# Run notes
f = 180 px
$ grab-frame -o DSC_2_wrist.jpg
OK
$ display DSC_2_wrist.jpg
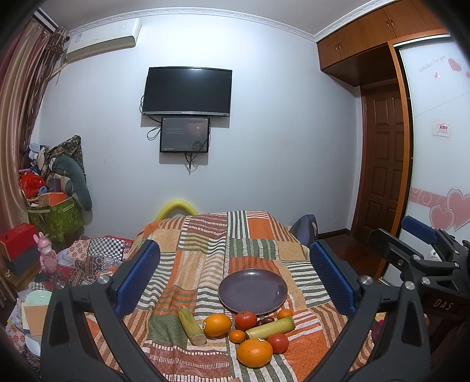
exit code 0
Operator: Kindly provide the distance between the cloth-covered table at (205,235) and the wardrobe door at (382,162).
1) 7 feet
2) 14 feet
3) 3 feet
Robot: 1
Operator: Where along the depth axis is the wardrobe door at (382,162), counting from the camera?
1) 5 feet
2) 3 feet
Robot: 1
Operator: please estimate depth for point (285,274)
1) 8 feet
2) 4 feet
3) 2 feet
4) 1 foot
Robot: 3
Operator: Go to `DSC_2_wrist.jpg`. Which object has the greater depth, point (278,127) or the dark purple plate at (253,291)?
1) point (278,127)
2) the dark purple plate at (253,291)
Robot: 1
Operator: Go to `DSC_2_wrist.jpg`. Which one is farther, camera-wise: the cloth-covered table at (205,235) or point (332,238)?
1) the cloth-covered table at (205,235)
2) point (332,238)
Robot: 2
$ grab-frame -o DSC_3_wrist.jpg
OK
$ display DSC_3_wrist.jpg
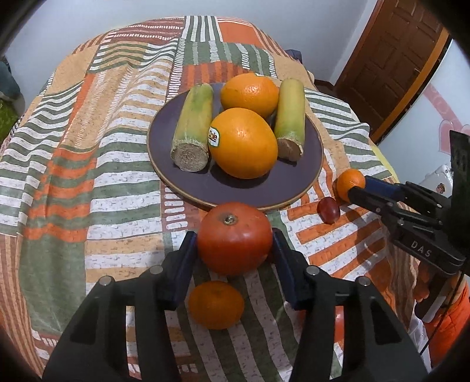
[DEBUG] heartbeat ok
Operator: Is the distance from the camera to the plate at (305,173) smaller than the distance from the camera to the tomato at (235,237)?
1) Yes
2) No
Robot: 2
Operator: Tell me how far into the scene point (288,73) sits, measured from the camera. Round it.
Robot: 1 foot
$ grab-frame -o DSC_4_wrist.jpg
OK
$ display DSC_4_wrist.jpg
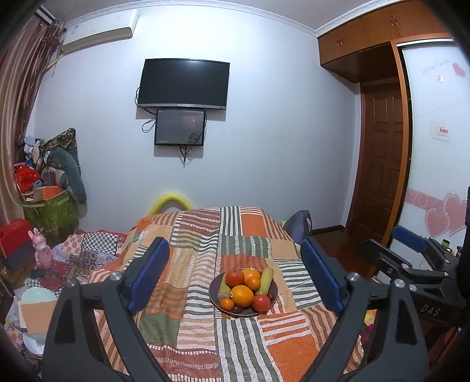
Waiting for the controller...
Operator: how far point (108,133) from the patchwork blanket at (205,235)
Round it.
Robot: 4 feet
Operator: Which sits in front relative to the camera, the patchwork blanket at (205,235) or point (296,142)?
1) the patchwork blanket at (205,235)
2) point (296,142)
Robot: 1
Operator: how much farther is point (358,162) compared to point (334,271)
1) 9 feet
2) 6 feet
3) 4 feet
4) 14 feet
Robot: 2
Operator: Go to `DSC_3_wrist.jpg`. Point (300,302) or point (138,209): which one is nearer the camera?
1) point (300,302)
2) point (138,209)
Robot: 1
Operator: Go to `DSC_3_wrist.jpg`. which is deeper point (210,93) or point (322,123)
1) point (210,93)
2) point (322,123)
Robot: 2
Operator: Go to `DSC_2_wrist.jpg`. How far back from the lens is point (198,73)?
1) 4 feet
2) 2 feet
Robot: 1
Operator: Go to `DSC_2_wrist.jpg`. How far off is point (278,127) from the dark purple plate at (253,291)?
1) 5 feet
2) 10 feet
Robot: 1
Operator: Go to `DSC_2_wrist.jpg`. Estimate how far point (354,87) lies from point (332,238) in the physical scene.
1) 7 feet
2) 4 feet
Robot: 1
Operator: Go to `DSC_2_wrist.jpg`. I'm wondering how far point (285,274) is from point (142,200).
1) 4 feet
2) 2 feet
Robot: 1
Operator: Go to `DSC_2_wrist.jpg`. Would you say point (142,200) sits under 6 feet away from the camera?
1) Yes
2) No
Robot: 1
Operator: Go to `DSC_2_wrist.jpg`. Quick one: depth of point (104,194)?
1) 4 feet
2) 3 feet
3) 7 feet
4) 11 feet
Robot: 1
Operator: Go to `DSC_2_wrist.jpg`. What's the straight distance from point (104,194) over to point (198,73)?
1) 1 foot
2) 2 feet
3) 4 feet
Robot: 3
